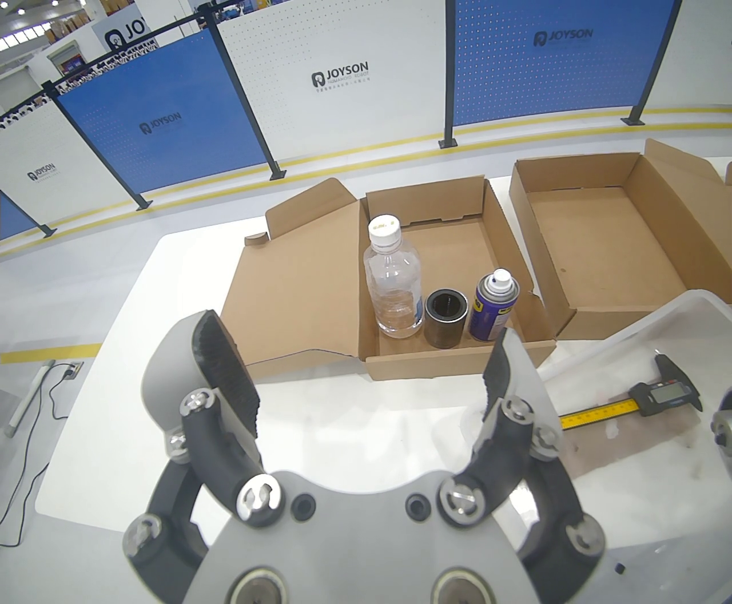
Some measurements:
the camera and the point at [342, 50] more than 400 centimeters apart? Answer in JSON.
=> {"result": false}
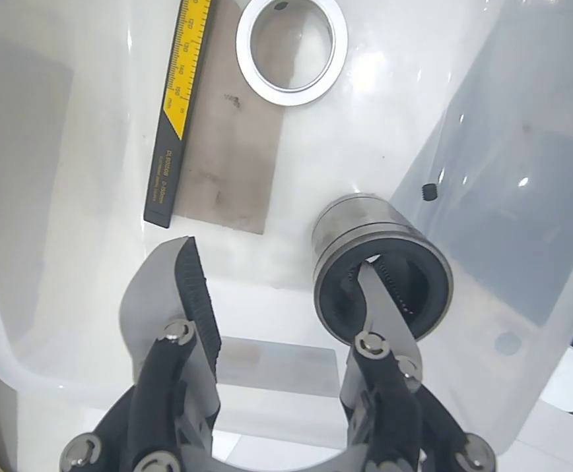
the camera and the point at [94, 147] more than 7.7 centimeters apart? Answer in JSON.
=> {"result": true}
